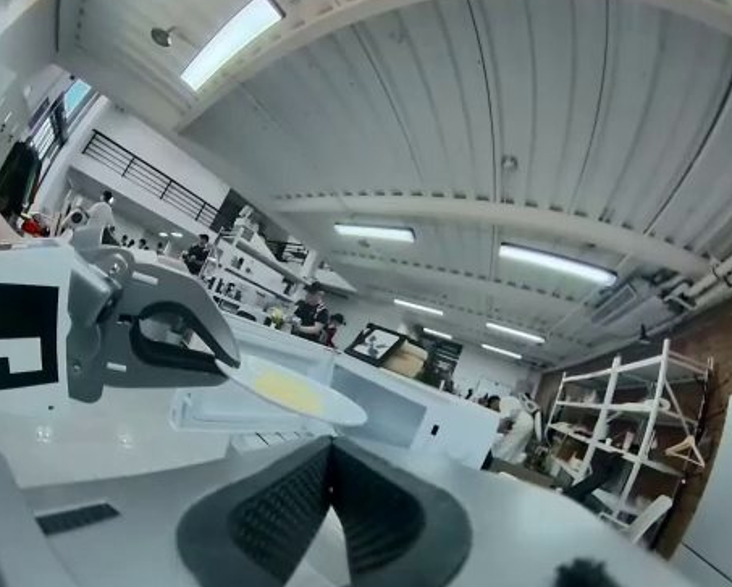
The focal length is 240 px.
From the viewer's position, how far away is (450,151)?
192.6cm

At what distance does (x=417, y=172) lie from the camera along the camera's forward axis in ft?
7.61

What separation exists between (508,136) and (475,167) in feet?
1.44

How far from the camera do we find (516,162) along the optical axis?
5.692 feet

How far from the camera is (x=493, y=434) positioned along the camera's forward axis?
37.0 cm

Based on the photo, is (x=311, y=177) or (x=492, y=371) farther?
(x=492, y=371)

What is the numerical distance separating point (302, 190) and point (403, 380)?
3418 millimetres

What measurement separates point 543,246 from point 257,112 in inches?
130.98

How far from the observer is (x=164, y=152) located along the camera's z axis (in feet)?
11.91

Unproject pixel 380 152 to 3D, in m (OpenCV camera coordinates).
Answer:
(0.162, -1.367, 2.230)

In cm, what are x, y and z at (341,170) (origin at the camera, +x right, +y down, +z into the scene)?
(-25.6, -142.2, 267.1)

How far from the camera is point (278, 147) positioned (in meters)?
2.53

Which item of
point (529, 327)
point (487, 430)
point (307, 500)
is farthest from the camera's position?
point (529, 327)

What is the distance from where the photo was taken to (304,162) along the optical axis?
2716mm

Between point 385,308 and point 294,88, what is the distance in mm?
4069

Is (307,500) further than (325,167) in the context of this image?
No

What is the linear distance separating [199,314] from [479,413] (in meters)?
0.45

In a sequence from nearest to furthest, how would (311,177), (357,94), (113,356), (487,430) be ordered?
1. (113,356)
2. (487,430)
3. (357,94)
4. (311,177)

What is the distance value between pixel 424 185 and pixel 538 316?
10.205 feet

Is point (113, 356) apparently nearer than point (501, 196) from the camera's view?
Yes

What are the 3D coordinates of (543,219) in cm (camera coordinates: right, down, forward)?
(164.8, -70.0, 200.5)

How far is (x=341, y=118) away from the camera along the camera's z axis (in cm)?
194.6

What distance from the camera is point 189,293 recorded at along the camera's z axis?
14.6cm
